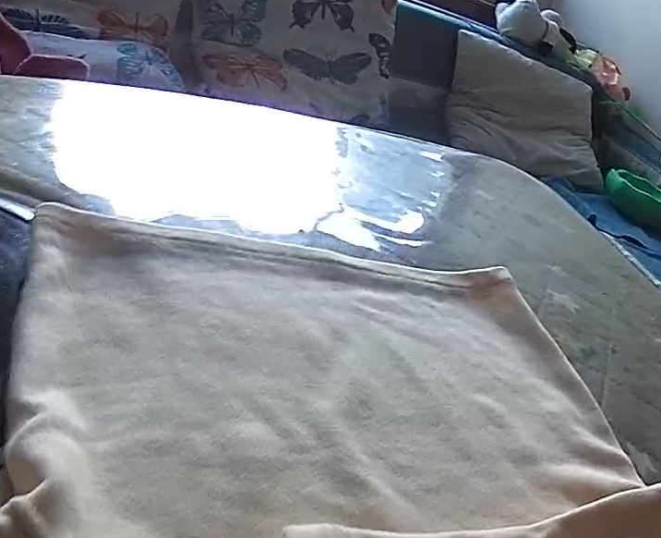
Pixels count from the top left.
**Give me the range from the camera to the spot at (588, 124). I need it in centimetres.**
231 cm.

**Could you check if the spot at (478, 170) is closer to the camera than 40 cm? (yes/no)**
No.

**Is distance camera to the spot at (434, 133) smaller than 500 cm? (yes/no)**
Yes.

